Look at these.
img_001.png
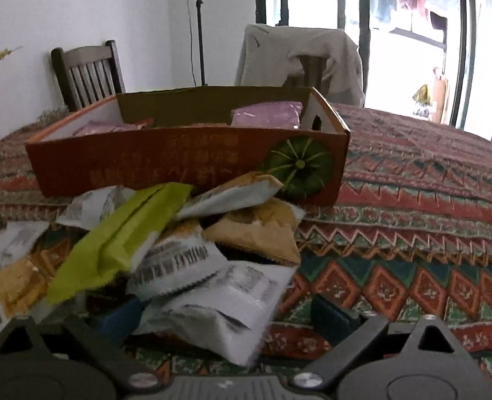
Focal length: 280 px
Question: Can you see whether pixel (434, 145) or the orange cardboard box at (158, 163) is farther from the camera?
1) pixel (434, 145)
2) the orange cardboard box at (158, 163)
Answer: 1

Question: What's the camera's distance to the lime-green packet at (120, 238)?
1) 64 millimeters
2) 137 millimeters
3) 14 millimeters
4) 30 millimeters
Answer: 2

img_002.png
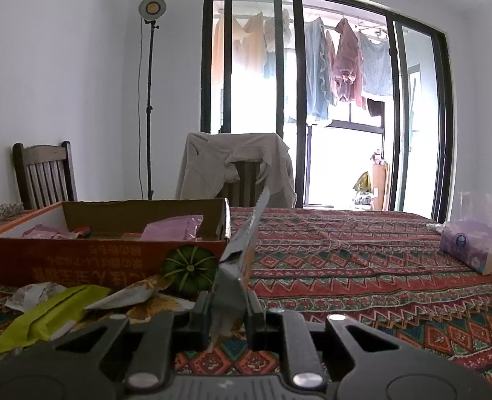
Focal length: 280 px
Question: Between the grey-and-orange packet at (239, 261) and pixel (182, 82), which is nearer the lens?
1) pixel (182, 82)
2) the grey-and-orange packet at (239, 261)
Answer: 2

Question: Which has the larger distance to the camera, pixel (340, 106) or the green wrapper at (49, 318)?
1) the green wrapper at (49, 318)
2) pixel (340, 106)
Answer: 2

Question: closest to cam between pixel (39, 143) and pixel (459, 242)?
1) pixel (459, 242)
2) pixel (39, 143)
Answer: 1

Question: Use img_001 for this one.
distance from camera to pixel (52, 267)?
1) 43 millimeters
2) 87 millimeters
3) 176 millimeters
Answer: 3

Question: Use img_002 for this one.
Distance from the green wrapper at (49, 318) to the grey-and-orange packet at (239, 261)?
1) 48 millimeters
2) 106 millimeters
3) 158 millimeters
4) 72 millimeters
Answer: 3

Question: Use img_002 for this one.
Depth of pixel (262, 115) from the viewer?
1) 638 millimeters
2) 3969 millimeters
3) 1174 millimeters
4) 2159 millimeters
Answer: 4

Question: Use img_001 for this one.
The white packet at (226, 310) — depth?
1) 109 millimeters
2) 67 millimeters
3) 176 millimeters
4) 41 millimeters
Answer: 1

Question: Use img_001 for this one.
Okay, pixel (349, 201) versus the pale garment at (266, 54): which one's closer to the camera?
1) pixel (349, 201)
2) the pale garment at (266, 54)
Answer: 1

